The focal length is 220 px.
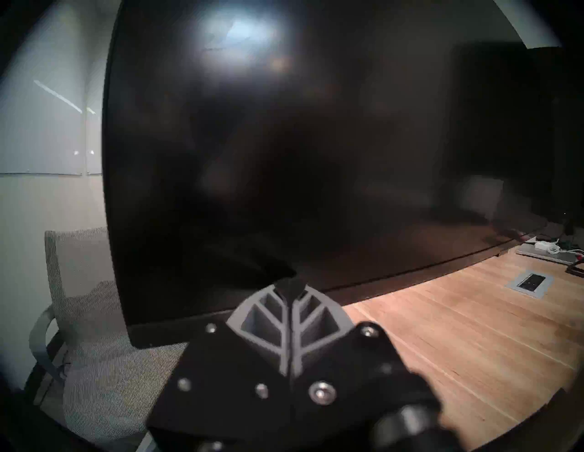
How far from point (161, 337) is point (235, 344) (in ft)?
0.19

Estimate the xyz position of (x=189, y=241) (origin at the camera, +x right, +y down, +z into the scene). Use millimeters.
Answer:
(-45, 7, 96)

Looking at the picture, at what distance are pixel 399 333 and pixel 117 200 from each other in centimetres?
50.9

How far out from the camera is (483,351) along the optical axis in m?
0.34

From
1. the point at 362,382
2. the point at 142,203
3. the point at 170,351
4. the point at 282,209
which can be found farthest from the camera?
the point at 170,351

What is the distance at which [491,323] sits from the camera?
16.12 inches

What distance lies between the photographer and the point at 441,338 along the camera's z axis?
39.4 centimetres

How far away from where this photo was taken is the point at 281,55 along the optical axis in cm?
8.6

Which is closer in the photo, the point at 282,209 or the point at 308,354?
the point at 308,354

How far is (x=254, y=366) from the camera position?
6.2cm

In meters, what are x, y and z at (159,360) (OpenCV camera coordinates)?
(-0.421, 0.437, 0.633)

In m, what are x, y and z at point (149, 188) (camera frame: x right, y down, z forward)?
(-0.056, -0.014, 0.083)

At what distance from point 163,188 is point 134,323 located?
2.62 inches

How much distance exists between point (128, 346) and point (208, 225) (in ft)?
2.94

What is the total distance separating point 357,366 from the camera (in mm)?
60

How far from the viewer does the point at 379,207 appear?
0.13m

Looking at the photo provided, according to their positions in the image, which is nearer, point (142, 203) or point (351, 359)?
point (351, 359)

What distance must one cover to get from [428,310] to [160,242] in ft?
1.96

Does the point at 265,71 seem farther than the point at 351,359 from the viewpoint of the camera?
Yes

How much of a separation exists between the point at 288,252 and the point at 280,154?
4.9cm

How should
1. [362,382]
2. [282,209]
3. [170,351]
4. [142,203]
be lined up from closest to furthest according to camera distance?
[362,382] < [142,203] < [282,209] < [170,351]

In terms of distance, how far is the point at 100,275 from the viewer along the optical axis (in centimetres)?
71.5

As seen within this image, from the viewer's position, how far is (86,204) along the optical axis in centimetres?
175.2
